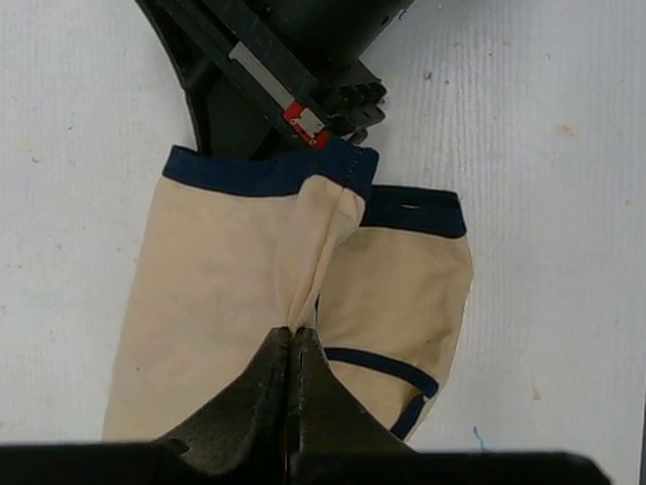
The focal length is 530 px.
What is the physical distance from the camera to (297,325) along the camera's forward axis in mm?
144

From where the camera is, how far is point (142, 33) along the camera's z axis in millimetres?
256

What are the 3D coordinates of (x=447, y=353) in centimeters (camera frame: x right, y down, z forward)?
(6.0, 5.4, 25.7)

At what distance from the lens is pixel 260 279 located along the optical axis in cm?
23.4

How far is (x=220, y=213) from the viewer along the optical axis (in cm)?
23.6

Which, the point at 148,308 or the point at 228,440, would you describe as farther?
the point at 148,308

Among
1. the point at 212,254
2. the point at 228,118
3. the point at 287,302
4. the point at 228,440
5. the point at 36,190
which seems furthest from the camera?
the point at 36,190

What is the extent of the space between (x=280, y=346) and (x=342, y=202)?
56mm

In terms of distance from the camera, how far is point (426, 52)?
253 mm

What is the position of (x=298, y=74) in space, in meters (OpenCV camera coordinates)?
(-0.009, -0.058, 0.185)

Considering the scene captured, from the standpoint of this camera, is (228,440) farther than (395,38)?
No

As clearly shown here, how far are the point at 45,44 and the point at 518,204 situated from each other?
243 millimetres

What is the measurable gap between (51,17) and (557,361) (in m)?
0.30

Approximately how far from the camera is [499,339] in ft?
0.87

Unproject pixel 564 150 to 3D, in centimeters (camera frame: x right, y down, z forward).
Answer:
(11.7, -4.4, 25.6)

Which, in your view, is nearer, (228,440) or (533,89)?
(228,440)

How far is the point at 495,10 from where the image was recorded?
25.1 cm

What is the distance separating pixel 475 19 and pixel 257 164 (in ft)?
0.42

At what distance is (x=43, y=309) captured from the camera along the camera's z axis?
0.27m

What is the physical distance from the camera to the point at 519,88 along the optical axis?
25.4cm

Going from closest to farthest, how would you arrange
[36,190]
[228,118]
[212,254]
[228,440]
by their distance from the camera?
[228,440] → [228,118] → [212,254] → [36,190]

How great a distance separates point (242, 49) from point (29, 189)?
0.481 ft

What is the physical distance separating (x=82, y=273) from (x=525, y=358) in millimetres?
226
